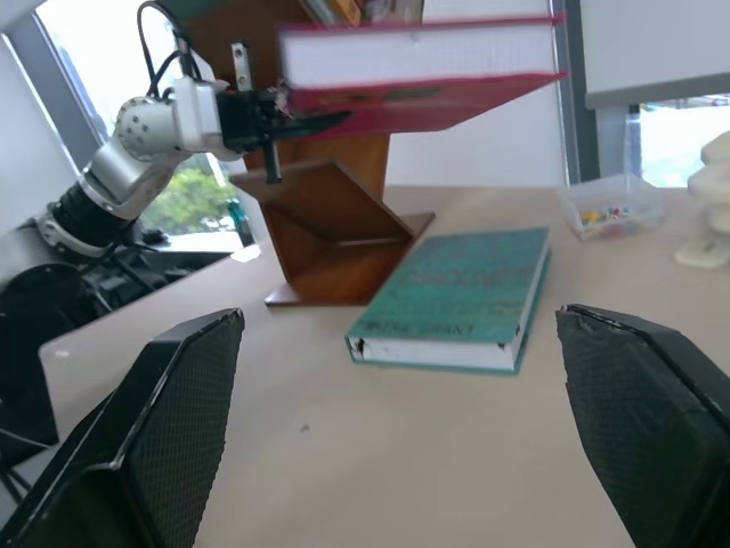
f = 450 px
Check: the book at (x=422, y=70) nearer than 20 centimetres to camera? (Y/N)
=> N
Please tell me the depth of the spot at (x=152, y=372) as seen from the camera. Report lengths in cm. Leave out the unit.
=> 6.9
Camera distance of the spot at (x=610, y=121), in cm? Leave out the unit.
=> 86.2
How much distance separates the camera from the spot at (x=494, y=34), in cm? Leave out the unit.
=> 31.0
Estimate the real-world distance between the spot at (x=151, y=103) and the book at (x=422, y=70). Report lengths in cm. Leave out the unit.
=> 23.2
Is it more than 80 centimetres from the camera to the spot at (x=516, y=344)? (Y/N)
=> N
